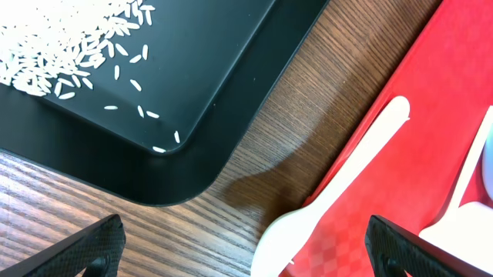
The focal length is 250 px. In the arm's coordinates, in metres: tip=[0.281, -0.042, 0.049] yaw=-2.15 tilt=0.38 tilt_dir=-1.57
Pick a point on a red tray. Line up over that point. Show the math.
Red tray: at (399, 191)
Going straight down, the gripper lands at: (213, 170)
Offset right in the image ≈ 0.156 m
Offset up in the image ≈ -0.035 m
Image right, in the arm's axes = (cos(yaw), sin(yaw)) = (cos(-2.15), sin(-2.15)) = (-0.547, -0.837)
Image up, in the arm's axes = (-sin(yaw), cos(yaw)) = (0.837, -0.547)
Move = offset right * image right + offset up * image up = 0.156 * (-0.547, -0.837) + (-0.035) * (0.837, -0.547) = (-0.115, -0.111) m
Goal = tip + move = (0.281, -0.042) + (-0.115, -0.111) = (0.166, -0.153) m
Distance to move = sqrt((-0.115)^2 + (-0.111)^2) = 0.160 m
Lined up to begin with (within 0.02 m)? 0.160 >= 0.02, so no
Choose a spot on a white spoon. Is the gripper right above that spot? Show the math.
White spoon: at (285, 238)
Going straight down, the gripper lands at: (213, 170)
Offset right in the image ≈ 0.045 m
Offset up in the image ≈ -0.048 m
Image right, in the arm's axes = (cos(yaw), sin(yaw)) = (cos(-2.15), sin(-2.15)) = (-0.547, -0.837)
Image up, in the arm's axes = (-sin(yaw), cos(yaw)) = (0.837, -0.547)
Move = offset right * image right + offset up * image up = 0.045 * (-0.547, -0.837) + (-0.048) * (0.837, -0.547) = (-0.065, -0.011) m
Goal = tip + move = (0.281, -0.042) + (-0.065, -0.011) = (0.216, -0.053) m
Distance to move = sqrt((-0.065)^2 + (-0.011)^2) = 0.066 m
Lined up (within 0.02 m)? 0.066 >= 0.02, so no
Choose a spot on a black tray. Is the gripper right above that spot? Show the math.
Black tray: at (54, 138)
Going straight down, the gripper lands at: (213, 170)
Offset right in the image ≈ -0.069 m
Offset up in the image ≈ 0.031 m
Image right, in the arm's axes = (cos(yaw), sin(yaw)) = (cos(-2.15), sin(-2.15)) = (-0.547, -0.837)
Image up, in the arm's axes = (-sin(yaw), cos(yaw)) = (0.837, -0.547)
Move = offset right * image right + offset up * image up = -0.069 * (-0.547, -0.837) + 0.031 * (0.837, -0.547) = (0.064, 0.041) m
Goal = tip + move = (0.281, -0.042) + (0.064, 0.041) = (0.345, -0.001) m
Distance to move = sqrt(0.064^2 + 0.041^2) = 0.076 m
Lined up (within 0.02 m)? 0.076 >= 0.02, so no
